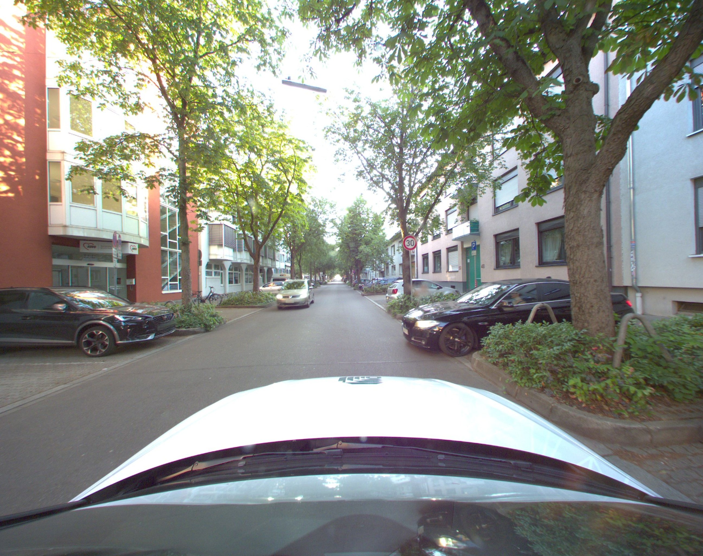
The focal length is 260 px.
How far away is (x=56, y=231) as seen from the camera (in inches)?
403

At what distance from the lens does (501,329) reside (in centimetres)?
410

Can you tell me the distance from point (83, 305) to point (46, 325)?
706 millimetres

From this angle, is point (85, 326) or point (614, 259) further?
point (614, 259)

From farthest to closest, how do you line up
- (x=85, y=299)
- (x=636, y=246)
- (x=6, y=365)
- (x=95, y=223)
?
(x=95, y=223)
(x=636, y=246)
(x=85, y=299)
(x=6, y=365)

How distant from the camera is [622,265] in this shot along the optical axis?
8237 mm

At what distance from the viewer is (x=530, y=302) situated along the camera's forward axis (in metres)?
5.37

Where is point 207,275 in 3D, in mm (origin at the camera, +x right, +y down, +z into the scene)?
(-13149, -73, 23277)

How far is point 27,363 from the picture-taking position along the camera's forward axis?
5.31 m

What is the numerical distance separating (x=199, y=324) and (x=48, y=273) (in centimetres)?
717

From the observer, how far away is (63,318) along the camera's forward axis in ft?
19.4

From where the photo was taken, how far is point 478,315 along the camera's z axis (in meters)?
5.22

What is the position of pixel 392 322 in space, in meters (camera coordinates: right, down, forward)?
(1.29, 1.60, 9.35)

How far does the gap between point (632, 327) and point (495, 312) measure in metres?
1.89

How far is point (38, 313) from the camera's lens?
19.6ft

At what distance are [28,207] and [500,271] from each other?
67.2ft

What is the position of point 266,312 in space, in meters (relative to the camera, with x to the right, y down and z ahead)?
(-4.58, 1.78, 13.34)

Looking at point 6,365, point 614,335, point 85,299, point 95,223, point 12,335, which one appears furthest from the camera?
point 95,223

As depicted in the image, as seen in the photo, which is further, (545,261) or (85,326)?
(545,261)

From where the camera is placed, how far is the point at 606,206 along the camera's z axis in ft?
27.9

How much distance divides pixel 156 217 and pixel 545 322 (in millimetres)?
20028

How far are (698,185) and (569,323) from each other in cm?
699

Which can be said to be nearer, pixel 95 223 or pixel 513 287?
pixel 513 287
